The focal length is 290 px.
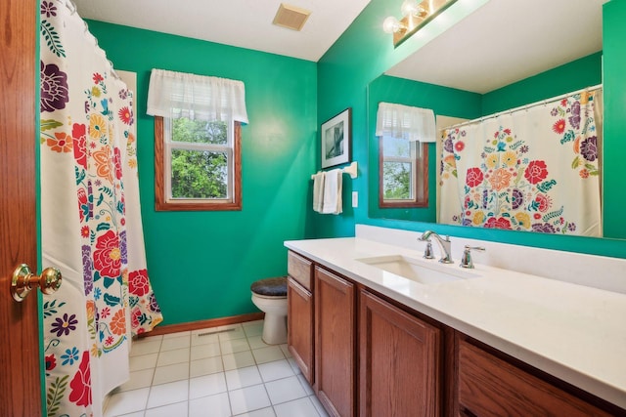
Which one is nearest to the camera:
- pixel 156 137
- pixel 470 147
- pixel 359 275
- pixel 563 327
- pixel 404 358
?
pixel 563 327

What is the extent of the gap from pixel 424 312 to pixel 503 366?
0.67 feet

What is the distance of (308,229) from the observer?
274 centimetres

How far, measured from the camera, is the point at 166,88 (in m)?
2.21

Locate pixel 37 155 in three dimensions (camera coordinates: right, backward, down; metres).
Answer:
(-0.63, -0.65, -0.12)

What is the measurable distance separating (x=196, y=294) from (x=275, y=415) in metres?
1.28

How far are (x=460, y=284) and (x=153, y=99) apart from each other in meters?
2.36

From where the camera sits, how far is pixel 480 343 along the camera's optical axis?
0.63m

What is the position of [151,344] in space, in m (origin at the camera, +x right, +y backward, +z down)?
(-1.21, -2.15, 1.02)

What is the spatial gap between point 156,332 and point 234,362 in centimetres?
81

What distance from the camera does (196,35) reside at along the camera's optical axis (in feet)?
7.51

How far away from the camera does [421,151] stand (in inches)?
59.2

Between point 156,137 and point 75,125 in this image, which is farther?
point 156,137

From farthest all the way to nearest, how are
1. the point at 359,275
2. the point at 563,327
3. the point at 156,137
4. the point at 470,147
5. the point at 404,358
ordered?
the point at 156,137 → the point at 470,147 → the point at 359,275 → the point at 404,358 → the point at 563,327

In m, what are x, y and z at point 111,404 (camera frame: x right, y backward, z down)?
(-1.05, -1.50, 1.03)

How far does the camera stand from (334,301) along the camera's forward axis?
126cm

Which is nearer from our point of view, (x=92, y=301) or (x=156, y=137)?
(x=92, y=301)

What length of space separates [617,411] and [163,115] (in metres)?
2.60

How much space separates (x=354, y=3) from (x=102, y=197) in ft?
6.38

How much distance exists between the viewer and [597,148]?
861 millimetres

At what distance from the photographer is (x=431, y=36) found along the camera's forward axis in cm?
141

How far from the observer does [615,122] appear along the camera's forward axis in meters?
0.82

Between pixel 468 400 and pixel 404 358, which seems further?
pixel 404 358
